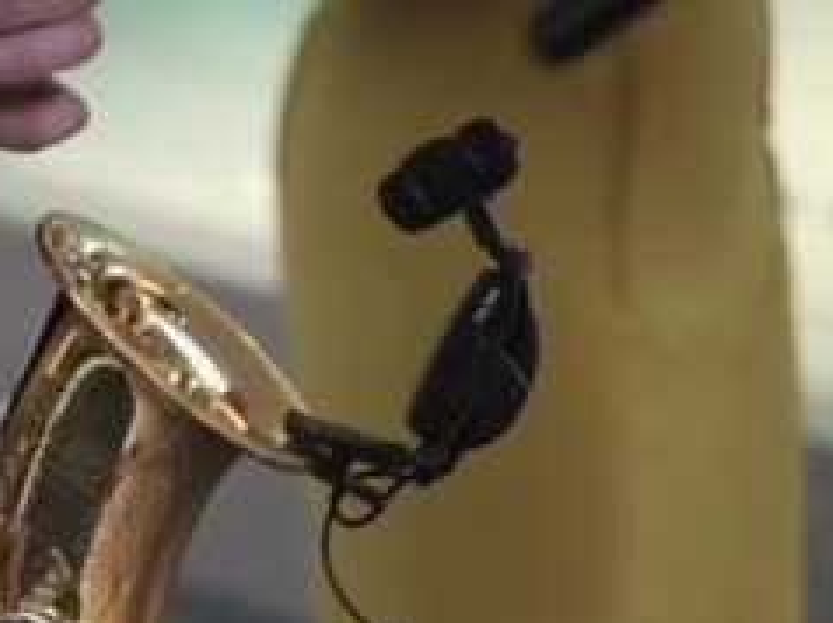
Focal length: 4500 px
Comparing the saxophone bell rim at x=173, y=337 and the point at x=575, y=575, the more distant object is the point at x=575, y=575.
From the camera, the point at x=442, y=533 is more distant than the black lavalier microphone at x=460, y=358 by 0.62 meters.
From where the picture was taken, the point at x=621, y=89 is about 1.94 meters away.
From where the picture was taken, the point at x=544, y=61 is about 1.94 meters away.
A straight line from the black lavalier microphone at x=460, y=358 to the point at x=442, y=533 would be 0.62 meters long.
